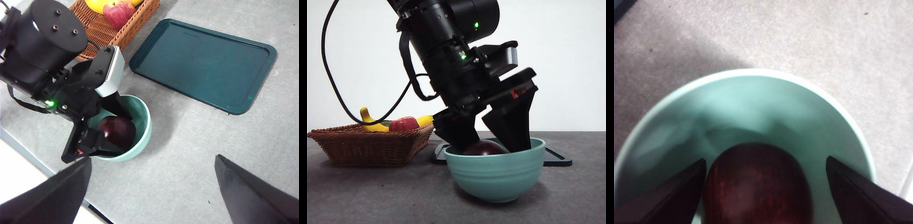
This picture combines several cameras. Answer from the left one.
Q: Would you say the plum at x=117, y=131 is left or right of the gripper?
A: left
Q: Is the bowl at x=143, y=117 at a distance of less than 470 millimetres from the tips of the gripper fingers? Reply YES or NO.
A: YES
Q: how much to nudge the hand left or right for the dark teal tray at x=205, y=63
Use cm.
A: right by 10.7 centimetres
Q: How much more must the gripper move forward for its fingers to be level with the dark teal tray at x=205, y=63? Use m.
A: 0.333 metres
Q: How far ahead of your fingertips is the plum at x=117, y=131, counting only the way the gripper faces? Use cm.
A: 18.7 centimetres
